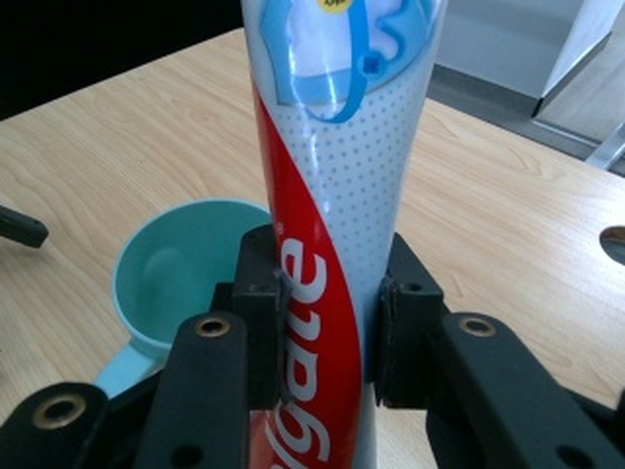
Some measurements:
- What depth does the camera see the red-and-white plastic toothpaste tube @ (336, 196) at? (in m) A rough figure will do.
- 0.07 meters or so.
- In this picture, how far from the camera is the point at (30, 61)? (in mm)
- 661 millimeters, roughly.
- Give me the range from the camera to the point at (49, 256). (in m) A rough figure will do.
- Close to 0.32 meters.
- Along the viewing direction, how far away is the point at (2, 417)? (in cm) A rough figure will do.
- It's about 24 centimeters away.
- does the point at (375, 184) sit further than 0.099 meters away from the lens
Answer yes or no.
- No
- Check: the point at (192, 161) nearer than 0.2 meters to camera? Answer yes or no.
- No
